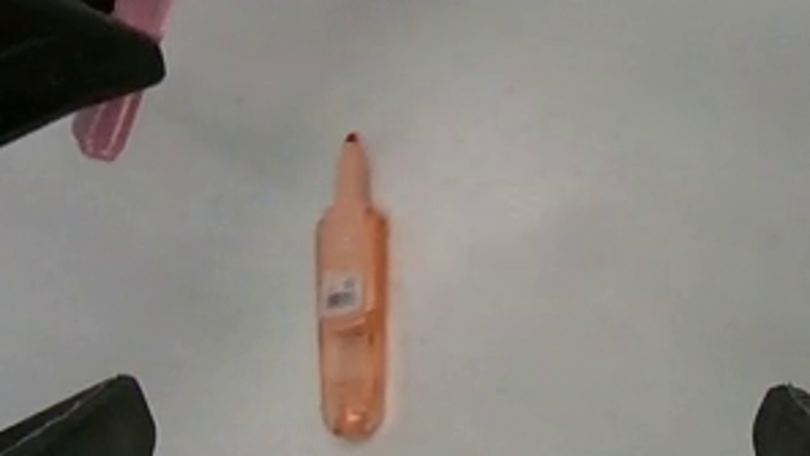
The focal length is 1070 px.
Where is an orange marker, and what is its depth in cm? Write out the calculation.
Pixel: (353, 228)
Opposite edges: (353, 135), (353, 438)
Size in the image = 438 − 135 = 303 px
Physical size ≈ 11.7 cm
Depth = focal length × physical size / size in the image = 1070 × 11.7 / 303 = 41.3 cm
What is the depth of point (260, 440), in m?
0.403
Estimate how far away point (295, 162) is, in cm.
43.1
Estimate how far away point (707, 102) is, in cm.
35.2
